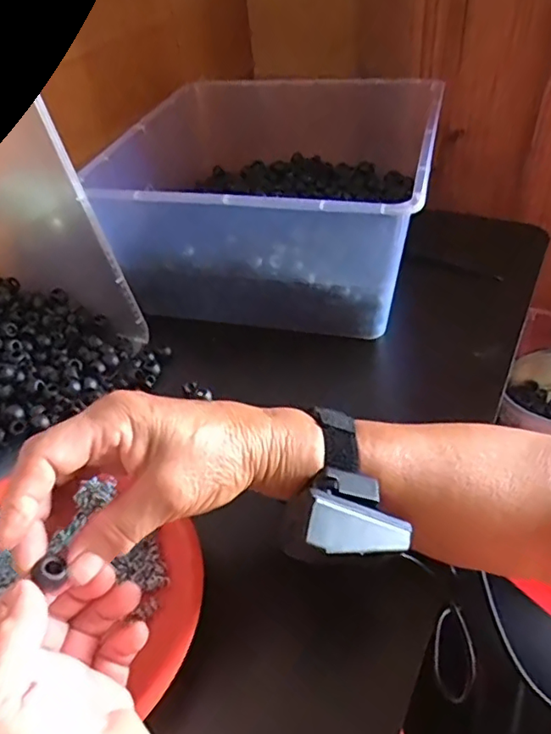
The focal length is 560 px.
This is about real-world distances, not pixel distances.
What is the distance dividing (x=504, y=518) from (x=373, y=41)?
57.0 centimetres

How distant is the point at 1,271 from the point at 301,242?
29.0cm

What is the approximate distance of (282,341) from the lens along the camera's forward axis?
1.800ft

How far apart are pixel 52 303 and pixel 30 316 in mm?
23

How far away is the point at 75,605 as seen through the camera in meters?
0.282

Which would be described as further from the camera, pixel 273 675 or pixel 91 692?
pixel 273 675

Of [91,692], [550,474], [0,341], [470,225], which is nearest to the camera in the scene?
[91,692]

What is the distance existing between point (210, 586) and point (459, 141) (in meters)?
0.587

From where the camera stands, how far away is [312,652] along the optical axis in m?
0.368

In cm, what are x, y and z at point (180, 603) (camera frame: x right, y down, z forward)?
(-5.6, 13.9, 33.2)

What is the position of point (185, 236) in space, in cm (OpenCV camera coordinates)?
(-8.0, -11.6, 49.9)

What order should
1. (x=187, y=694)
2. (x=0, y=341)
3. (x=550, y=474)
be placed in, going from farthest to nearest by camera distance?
(x=0, y=341)
(x=187, y=694)
(x=550, y=474)

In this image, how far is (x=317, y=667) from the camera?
0.364 m

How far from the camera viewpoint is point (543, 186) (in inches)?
29.74

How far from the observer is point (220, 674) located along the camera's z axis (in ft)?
1.208

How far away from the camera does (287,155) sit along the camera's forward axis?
0.690 meters

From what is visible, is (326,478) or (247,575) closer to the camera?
(326,478)

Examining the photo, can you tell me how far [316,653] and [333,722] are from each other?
39 mm

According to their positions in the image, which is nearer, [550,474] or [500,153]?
[550,474]

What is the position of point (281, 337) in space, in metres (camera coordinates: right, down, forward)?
(0.006, -0.028, 0.549)

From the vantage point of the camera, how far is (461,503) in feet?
1.027

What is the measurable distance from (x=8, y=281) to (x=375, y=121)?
0.422 metres

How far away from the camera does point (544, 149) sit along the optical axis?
27.43 inches
